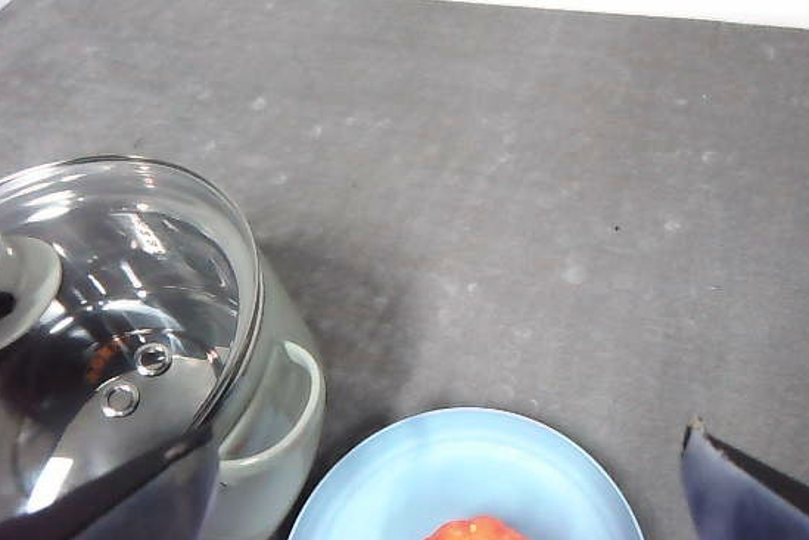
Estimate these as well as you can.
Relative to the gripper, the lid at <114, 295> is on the left.
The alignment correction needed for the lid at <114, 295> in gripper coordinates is 22 centimetres left and 7 centimetres down.
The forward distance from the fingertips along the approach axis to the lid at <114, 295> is 29 centimetres.
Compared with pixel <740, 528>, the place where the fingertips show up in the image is higher.
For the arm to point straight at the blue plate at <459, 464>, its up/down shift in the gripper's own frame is 16 centimetres down.
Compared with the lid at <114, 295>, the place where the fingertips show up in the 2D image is lower.
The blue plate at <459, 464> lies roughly 28 centimetres from the fingertips.
